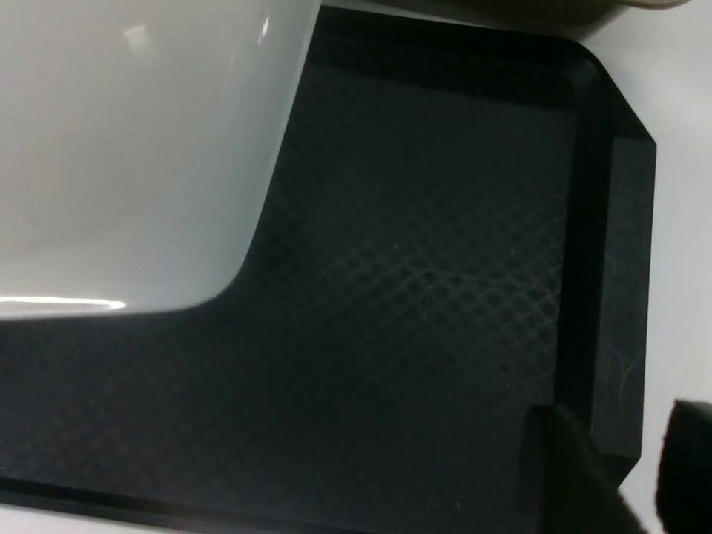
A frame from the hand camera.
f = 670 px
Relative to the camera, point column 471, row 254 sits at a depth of 37.9 cm.
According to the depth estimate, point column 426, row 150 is 39.6 cm from the camera.
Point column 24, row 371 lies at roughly 36.0 cm from the camera.
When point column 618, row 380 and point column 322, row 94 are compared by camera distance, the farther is point column 322, row 94.
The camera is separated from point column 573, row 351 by 35.8 cm.
